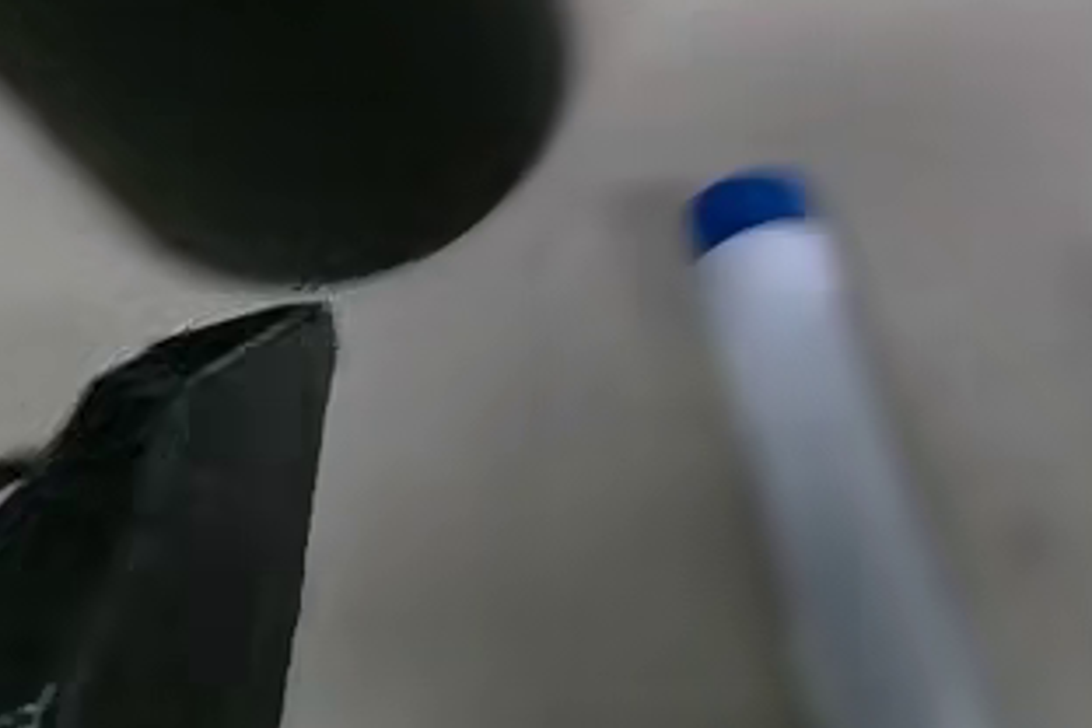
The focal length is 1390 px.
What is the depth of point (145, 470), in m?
0.07
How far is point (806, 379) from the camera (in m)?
0.14
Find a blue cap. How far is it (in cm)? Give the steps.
Pixel: (733, 204)
Endpoints: (690, 224), (802, 184)
Size in pixels = sqrt((802 - 690)^2 + (224 - 184)^2) = 119 px
Actual size: about 1.3 cm
Depth = focal length * actual size / size in pixels = 1390 * 1.3 / 119 = 15.2 cm
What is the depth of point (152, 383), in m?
0.08
